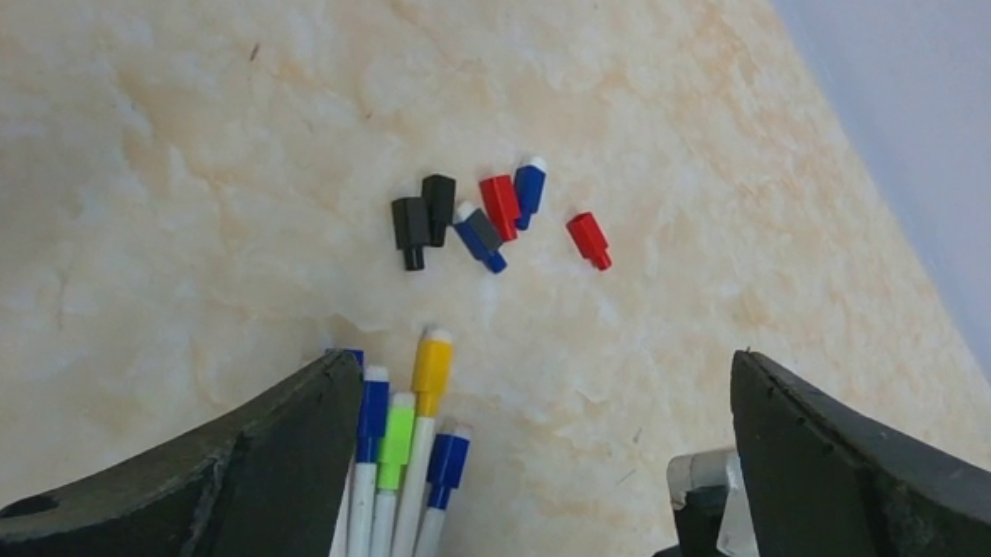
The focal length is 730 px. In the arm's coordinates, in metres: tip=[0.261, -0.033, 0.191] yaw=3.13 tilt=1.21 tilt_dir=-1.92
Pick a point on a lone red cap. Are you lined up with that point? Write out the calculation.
Lone red cap: at (588, 239)
Going straight down, the gripper lands at: (231, 400)
Offset right in the image ≈ 0.185 m
Offset up in the image ≈ 0.097 m
Image right, in the arm's axes = (cos(yaw), sin(yaw)) = (cos(3.13), sin(3.13)) = (-1.000, 0.012)
Image up, in the arm's axes = (-sin(yaw), cos(yaw)) = (-0.012, -1.000)
Move = offset right × image right + offset up × image up = 0.185 × (-1.000, 0.012) + 0.097 × (-0.012, -1.000) = (-0.186, -0.095) m
Target = tip + move = (0.261, -0.033) + (-0.186, -0.095) = (0.075, -0.128) m
Distance to move = √((-0.186)² + (-0.095)²) = 0.209 m
Lined up (within 0.02 m)? 0.209 ≥ 0.02, so no
